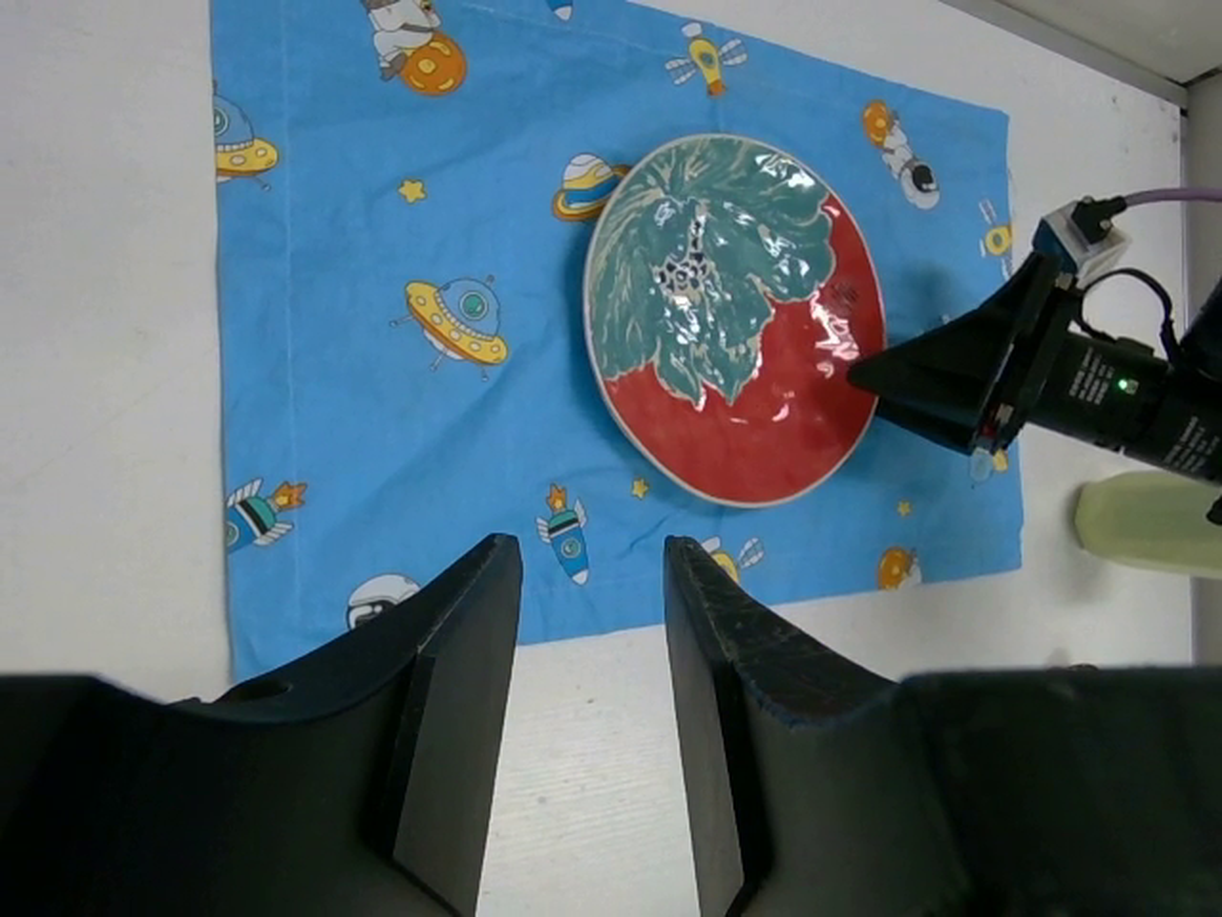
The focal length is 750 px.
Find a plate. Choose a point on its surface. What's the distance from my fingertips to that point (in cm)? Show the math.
Where the fingertips would meet: at (587, 550), depth ≈ 14.9 cm
Plate: at (736, 304), depth ≈ 44.6 cm
Forward = object depth - fingertip depth = 44.6 - 14.9 = 29.7 cm
Right of the fingertips ≈ 7.7 cm
Down from the fingertips ≈ -11.4 cm
Total distance = √(forward² + right² + down²) = √(29.7² + 7.7² + (-11.4)²) = 32.7 cm
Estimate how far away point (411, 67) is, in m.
0.364
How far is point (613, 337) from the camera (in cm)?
40.0
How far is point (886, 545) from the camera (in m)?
0.512
